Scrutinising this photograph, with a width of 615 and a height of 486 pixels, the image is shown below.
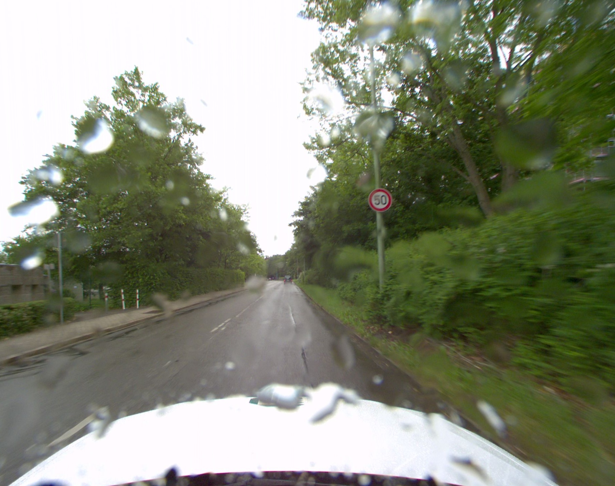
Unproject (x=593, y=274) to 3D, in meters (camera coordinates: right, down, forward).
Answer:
(2.60, 0.30, 3.30)

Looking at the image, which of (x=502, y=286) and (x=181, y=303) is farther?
(x=181, y=303)

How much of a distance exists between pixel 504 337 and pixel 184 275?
2223cm

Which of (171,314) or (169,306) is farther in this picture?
(169,306)

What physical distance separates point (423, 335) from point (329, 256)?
1702 centimetres

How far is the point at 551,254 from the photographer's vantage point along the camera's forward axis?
4.03m

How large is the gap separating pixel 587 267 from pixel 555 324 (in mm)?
741

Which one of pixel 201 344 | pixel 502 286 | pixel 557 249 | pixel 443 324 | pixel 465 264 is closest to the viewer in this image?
pixel 557 249

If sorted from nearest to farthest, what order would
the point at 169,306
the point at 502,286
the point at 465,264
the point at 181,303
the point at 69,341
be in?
the point at 502,286 < the point at 465,264 < the point at 69,341 < the point at 169,306 < the point at 181,303

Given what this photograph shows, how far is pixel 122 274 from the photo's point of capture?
58.8ft

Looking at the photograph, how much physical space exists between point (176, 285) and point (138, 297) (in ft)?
15.8

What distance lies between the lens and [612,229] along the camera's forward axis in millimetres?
3268

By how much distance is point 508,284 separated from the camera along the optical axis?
4.40 meters

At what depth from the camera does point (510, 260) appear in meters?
4.31

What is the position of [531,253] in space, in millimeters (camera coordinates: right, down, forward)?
(2558, 141, 4103)

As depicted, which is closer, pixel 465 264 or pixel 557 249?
pixel 557 249

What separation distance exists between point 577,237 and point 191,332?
8004mm

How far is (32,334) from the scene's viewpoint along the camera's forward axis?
8377 mm

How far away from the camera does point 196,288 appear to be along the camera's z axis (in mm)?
26082

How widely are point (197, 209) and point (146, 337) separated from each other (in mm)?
16549

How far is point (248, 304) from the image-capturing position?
666 inches

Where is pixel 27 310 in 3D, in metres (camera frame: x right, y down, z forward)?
(-8.40, 1.96, 8.68)

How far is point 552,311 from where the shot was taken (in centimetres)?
384
